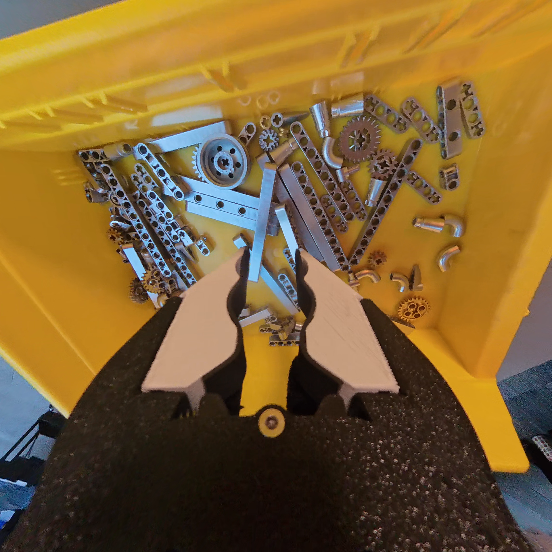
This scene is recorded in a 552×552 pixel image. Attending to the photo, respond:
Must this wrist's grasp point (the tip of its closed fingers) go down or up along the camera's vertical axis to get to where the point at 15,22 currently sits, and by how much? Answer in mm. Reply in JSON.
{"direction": "up", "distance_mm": 130}

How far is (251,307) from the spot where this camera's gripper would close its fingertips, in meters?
0.083

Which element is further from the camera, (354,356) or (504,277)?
(504,277)

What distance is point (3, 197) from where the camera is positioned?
125 millimetres

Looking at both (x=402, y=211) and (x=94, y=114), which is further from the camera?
(x=402, y=211)

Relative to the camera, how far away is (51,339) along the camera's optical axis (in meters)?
0.144

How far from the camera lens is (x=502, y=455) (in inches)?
5.36

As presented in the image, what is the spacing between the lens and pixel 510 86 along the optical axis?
0.117 metres

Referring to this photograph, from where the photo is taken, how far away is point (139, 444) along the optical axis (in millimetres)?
49

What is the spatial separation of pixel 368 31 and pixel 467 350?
20.2cm

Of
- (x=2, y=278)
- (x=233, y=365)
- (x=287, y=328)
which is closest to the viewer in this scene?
(x=233, y=365)

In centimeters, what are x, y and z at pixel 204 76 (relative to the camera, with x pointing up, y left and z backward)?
(7.0, 2.5, -8.2)

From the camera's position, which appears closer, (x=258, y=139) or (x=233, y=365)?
(x=233, y=365)

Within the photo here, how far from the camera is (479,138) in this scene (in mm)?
137

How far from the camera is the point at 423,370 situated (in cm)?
6.8

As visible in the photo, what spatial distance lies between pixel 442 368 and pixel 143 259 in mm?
255

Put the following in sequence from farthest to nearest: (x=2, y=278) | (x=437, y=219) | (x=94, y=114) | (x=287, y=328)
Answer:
(x=287, y=328) > (x=437, y=219) > (x=2, y=278) > (x=94, y=114)

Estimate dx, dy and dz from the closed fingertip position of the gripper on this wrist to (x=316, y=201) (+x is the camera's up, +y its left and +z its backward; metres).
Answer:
(0.038, -0.028, -0.008)

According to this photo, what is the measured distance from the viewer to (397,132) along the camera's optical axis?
0.138 meters

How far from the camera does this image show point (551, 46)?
0.098 metres

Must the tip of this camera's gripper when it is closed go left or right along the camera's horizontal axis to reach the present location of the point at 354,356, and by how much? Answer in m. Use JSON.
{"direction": "right", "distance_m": 0.024}

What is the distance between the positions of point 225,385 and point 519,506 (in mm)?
2757

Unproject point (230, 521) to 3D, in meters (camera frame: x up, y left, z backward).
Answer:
(-0.041, 0.008, -0.039)

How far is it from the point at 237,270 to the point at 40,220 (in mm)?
131

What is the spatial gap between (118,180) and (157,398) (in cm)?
16.2

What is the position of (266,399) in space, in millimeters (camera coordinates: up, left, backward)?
(-97, 8, -183)

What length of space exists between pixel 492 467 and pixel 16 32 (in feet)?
1.223
